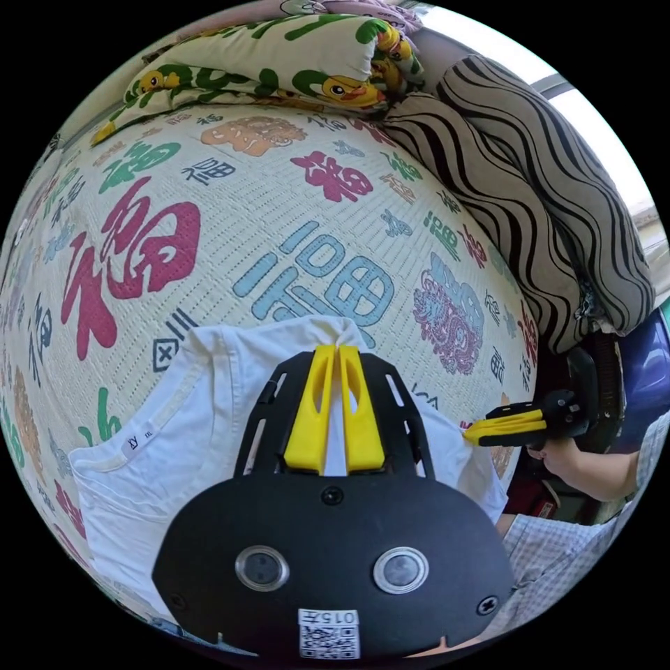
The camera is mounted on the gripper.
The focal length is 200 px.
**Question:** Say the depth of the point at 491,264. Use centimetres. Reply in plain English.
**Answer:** The depth of the point at 491,264 is 38.7 centimetres.

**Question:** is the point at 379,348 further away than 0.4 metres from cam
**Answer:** No.

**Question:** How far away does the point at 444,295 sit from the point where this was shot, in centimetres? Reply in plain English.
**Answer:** From the viewpoint of this photo, the point at 444,295 is 25.2 centimetres away.

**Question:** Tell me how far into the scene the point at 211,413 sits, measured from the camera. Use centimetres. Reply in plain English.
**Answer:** The point at 211,413 lies at roughly 12.4 centimetres from the camera.

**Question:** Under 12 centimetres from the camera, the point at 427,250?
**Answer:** No.

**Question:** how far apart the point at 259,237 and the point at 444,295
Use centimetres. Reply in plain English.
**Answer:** The segment joining the point at 259,237 and the point at 444,295 has a length of 24.9 centimetres.

